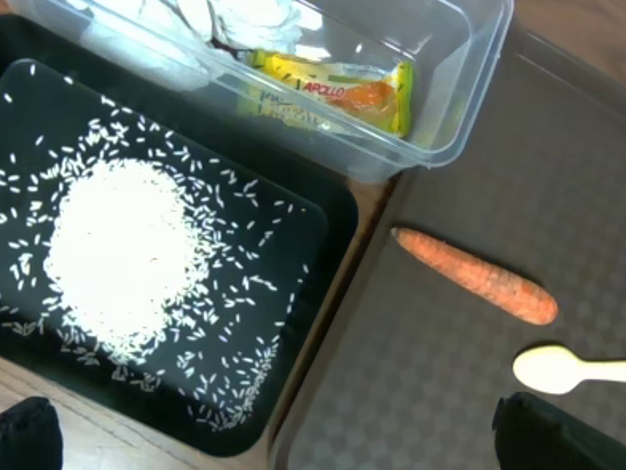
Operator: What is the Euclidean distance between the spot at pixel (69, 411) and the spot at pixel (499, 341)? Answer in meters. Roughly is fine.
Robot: Looks like 0.30 meters.
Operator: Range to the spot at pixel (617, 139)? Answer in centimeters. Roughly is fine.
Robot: The depth is 45 centimeters.
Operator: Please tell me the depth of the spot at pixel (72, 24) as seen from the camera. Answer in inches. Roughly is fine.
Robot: Approximately 12 inches.
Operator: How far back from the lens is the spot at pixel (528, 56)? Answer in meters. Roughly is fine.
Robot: Roughly 0.44 meters.
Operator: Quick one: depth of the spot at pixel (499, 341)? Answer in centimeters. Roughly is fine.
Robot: Roughly 39 centimeters.
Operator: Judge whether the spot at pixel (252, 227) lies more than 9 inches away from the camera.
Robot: Yes.
